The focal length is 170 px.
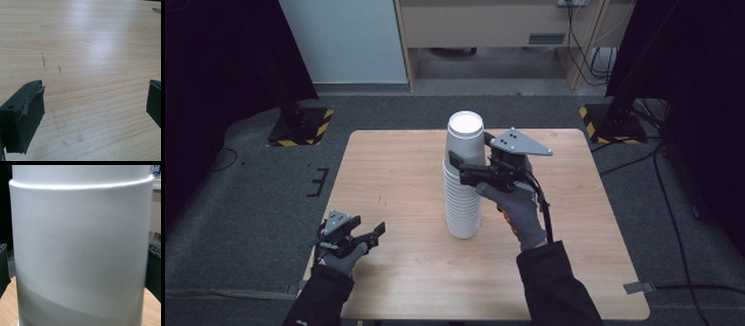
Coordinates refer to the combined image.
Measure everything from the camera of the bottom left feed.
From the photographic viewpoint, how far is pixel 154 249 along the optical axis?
0.09m

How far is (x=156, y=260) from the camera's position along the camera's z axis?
0.09m

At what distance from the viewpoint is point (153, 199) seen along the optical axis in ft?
4.63

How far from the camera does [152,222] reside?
1.49 m

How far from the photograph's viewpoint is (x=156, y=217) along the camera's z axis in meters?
1.46

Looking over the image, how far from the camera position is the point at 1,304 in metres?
0.46

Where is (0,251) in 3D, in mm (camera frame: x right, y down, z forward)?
(-41, 3, 83)

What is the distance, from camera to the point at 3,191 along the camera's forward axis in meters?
1.29

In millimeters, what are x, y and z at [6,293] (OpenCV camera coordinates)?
(-224, 145, 498)

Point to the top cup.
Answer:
(80,244)

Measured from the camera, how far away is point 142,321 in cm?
41.9
